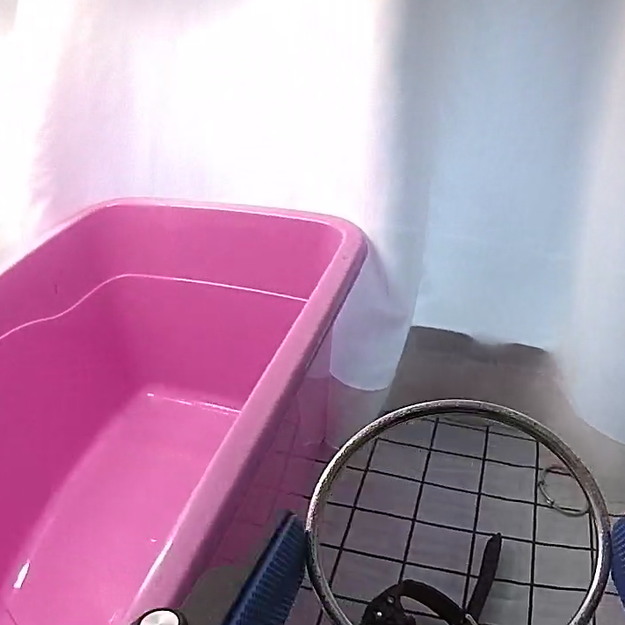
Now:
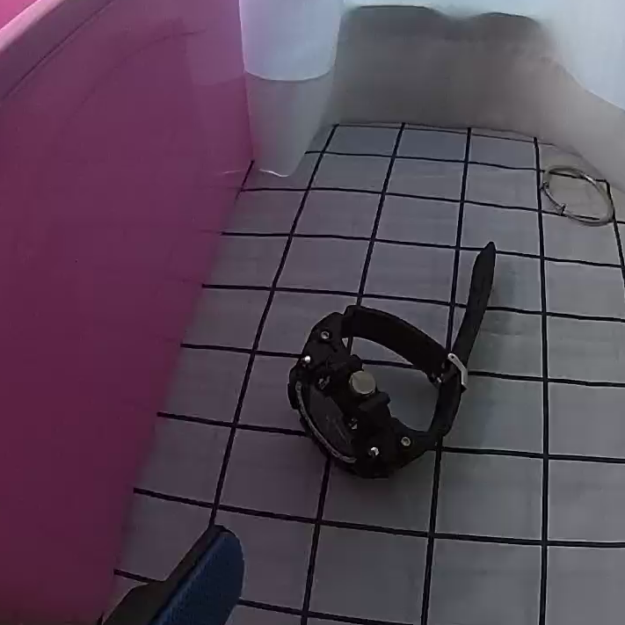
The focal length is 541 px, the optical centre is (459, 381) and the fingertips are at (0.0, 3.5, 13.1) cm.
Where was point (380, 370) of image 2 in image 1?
[417, 617]
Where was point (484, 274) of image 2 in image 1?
[493, 555]
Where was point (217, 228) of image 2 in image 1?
[301, 491]
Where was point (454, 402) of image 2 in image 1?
out of view
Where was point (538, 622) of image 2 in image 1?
out of view
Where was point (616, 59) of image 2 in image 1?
[602, 386]
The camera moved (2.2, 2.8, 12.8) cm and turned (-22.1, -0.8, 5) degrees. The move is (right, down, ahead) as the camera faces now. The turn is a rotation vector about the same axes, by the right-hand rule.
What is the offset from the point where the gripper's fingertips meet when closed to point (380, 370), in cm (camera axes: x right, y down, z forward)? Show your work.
In image 1: (417, 617)
Lens distortion: large, but it mostly cancels out here
Without the rotation = (417, 617) rotated by (22.1, 0.8, -5) degrees = (438, 397)
Shift in x = 438 - 380 = 58 px
Pixels from centre = 438 - 459 = -21 px
Depth = (focal length * move right - pixels from centre * move ahead) / shift = (541 * 2.2 - (-21) * 12.8) / 58 = (1190.2 - (-268.8)) / 58 = 1459 / 58 = 25.2 cm
Right of the camera = (x - centre x) * depth / focal length = (380 - 459) * 25.2 / 541 = -3.7 cm
Down from the camera = (y - centre y) * depth / focal length = (370 - 381) * 25.2 / 541 = -0.5 cm
From the fingertips = (right, down, depth) - fingertips = (-3.7, -0.5, 25.2) - (0.0, 3.5, 13.1) = (-3.7, -4.0, 12.1) cm
Would closing now pinch that exact spot? no
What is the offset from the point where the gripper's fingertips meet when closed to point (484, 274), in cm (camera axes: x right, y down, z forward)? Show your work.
In image 1: (493, 555)
Lens distortion: too large to triangulate
Depth ~ 27.6 cm
Right of the camera = (x - centre x) * depth / focal length = (484 - 459) * 27.6 / 541 = 1.3 cm
Down from the camera = (y - centre y) * depth / focal length = (274 - 381) * 27.6 / 541 = -5.5 cm
From the fingertips = (right, down, depth) - fingertips = (1.3, -5.5, 27.6) - (0.0, 3.5, 13.1) = (1.3, -9.0, 14.5) cm
Would closing now pinch that exact spot? no
